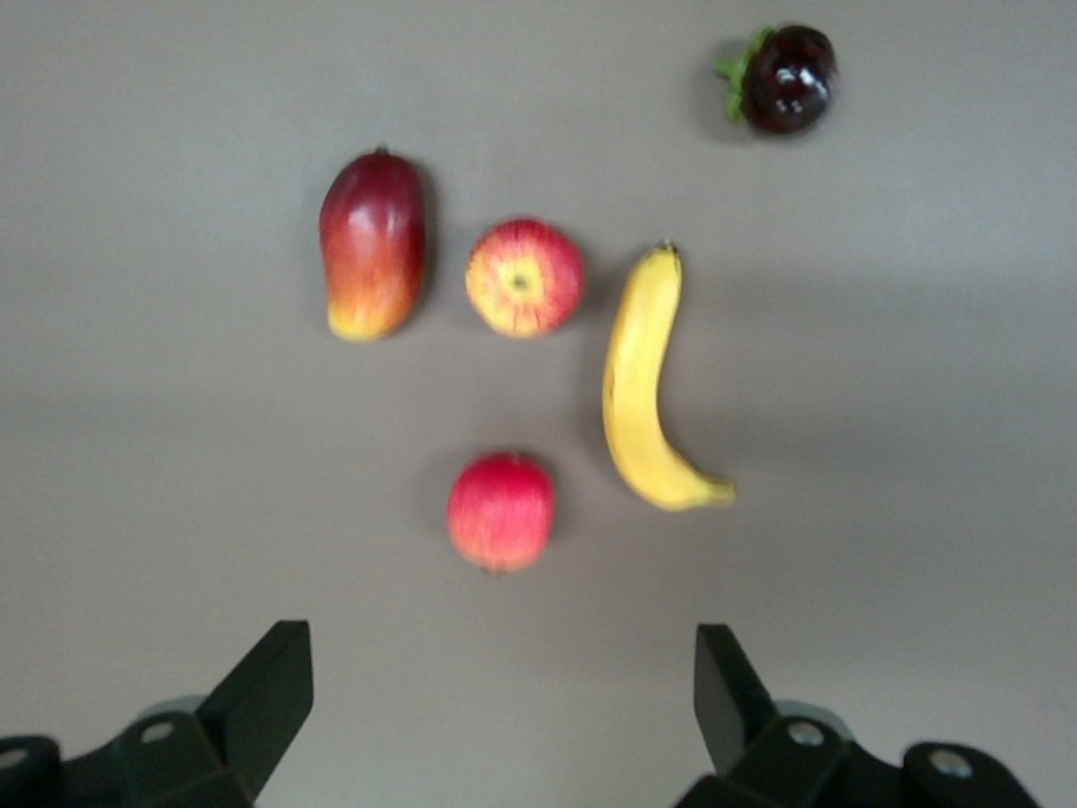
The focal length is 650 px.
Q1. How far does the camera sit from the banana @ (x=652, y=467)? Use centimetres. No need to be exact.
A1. 46 cm.

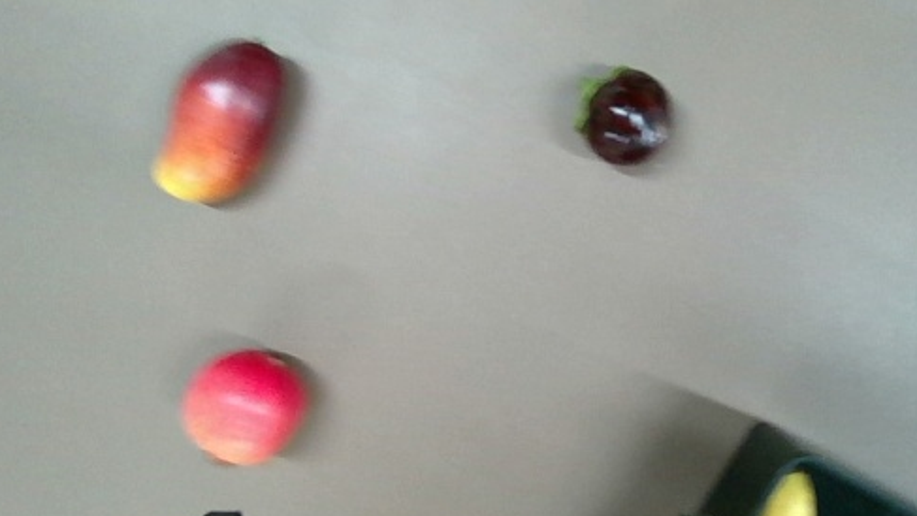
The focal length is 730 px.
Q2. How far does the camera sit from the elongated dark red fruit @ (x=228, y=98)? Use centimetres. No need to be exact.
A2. 48 cm.

